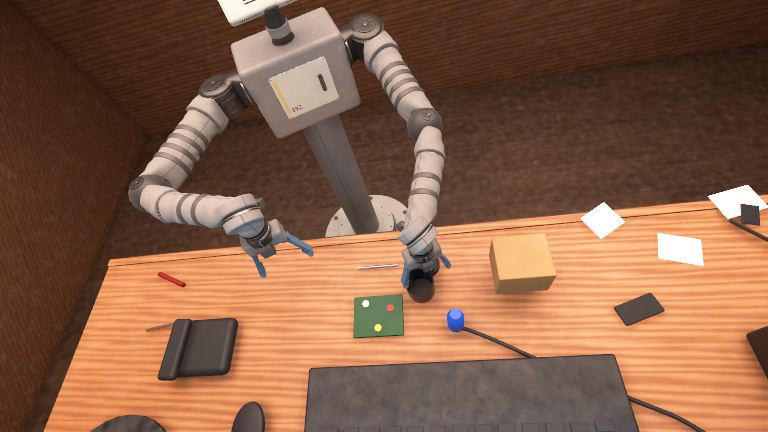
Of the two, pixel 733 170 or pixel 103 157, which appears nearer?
pixel 733 170

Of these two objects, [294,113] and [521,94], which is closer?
[294,113]

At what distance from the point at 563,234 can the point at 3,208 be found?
8.972 ft

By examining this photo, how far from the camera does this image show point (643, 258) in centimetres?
113.3

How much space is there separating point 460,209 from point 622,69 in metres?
1.553

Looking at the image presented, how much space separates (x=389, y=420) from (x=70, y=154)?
262.6cm

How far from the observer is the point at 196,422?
1.117 metres

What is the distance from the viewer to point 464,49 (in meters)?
2.419

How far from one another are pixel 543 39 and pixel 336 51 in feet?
6.070

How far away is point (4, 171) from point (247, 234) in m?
2.133

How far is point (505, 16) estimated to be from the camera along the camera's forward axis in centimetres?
223.3

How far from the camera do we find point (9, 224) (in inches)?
78.40

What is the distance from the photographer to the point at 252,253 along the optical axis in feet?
2.908

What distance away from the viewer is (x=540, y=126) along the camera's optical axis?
94.07 inches

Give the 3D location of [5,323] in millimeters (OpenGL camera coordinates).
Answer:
(-1978, -562, -1927)

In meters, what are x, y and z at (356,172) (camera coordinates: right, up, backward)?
(-0.121, 0.191, -1.616)

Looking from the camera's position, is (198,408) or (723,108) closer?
(198,408)

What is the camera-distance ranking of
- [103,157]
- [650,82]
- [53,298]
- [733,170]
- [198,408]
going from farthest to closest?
[103,157]
[650,82]
[53,298]
[733,170]
[198,408]

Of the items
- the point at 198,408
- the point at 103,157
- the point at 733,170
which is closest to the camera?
the point at 198,408

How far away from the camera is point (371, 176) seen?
2423 millimetres

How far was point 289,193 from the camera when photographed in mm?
2471

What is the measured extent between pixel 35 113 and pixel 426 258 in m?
2.604

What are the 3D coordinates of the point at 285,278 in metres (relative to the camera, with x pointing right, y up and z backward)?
(-0.351, -0.223, -1.314)
